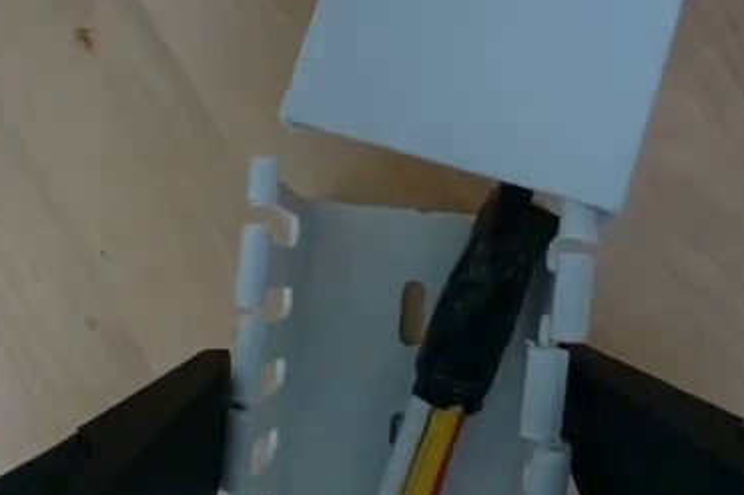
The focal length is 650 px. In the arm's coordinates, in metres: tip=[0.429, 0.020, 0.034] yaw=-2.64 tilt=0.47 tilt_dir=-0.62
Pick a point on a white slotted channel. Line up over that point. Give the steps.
White slotted channel: pixel (345, 359)
Spot straight below the gripper: (403, 368)
Error right in the picture: about -0.012 m
Error up in the picture: about 0.002 m
Picture right, in the arm's axes = (cos(yaw), sin(yaw)) = (cos(-2.64), sin(-2.64)) = (-0.877, -0.481)
Picture up, in the arm's axes = (-sin(yaw), cos(yaw)) = (0.481, -0.877)
Move = error right * picture right + error up * picture up = -0.012 * (-0.877, -0.481) + 0.002 * (0.481, -0.877) = (0.011, 0.004) m
New position = tip + move = (0.429, 0.020) + (0.011, 0.004) = (0.440, 0.024) m
Distance to move = sqrt(0.011^2 + 0.004^2) = 0.012 m
Lined up before the move (within 0.02 m)? 0.012 < 0.02, so yes
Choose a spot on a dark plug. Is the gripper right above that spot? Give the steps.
Dark plug: pixel (474, 299)
Spot straight below the gripper: (403, 368)
Error right in the picture: about 0.014 m
Error up in the picture: about 0.014 m
Picture right, in the arm's axes = (cos(yaw), sin(yaw)) = (cos(-2.64), sin(-2.64)) = (-0.877, -0.481)
Picture up, in the arm's axes = (-sin(yaw), cos(yaw)) = (0.481, -0.877)
Move = error right * picture right + error up * picture up = 0.014 * (-0.877, -0.481) + 0.014 * (0.481, -0.877) = (-0.006, -0.019) m
New position = tip + move = (0.429, 0.020) + (-0.006, -0.019) = (0.423, 0.001) m
Distance to move = sqrt((-0.006)^2 + (-0.019)^2) = 0.01992 m
Lined up (within 0.02 m)? 0.01992 < 0.02, so yes
